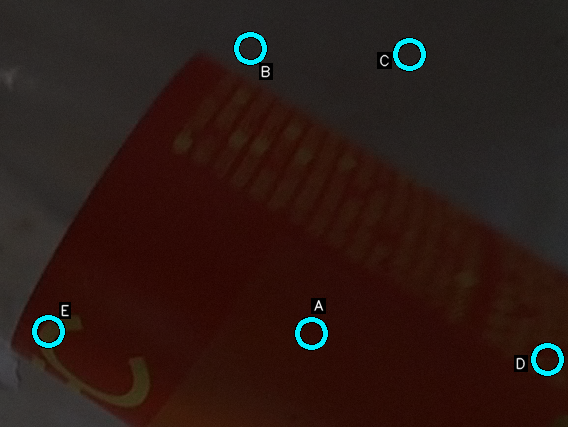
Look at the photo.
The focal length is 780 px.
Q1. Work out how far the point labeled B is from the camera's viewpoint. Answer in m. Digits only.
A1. 0.156

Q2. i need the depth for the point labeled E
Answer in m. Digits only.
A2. 0.104

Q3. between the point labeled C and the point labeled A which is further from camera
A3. point labeled C

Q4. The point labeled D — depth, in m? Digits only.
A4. 0.108

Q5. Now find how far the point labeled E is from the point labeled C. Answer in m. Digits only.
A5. 0.093

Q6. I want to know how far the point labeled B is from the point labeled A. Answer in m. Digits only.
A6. 0.073

